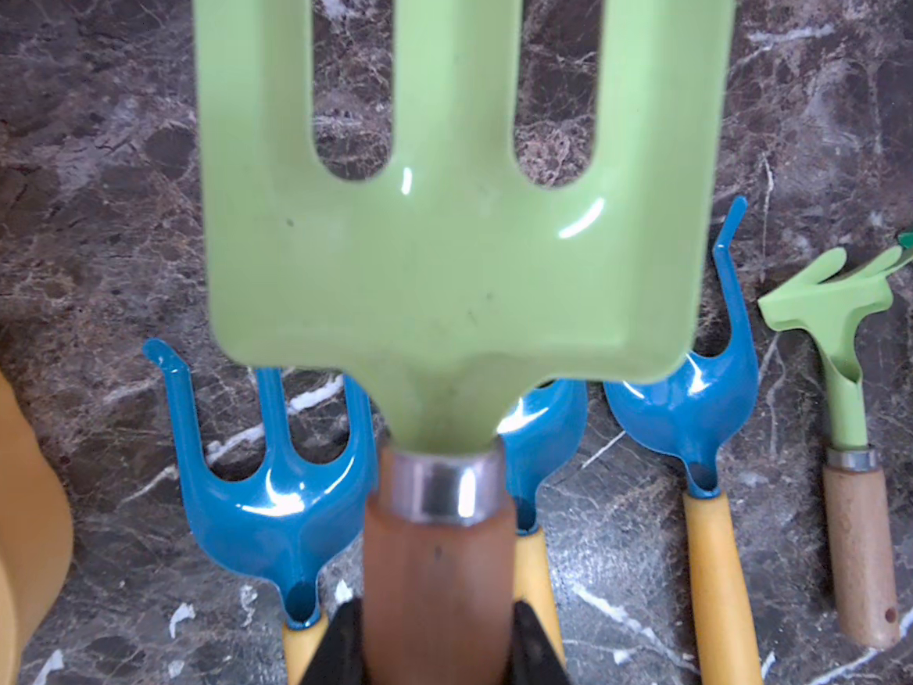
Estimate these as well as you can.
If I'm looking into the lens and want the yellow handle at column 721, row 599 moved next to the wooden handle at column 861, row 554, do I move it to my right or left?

Left

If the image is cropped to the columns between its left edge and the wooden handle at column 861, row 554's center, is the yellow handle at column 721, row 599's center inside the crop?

Yes

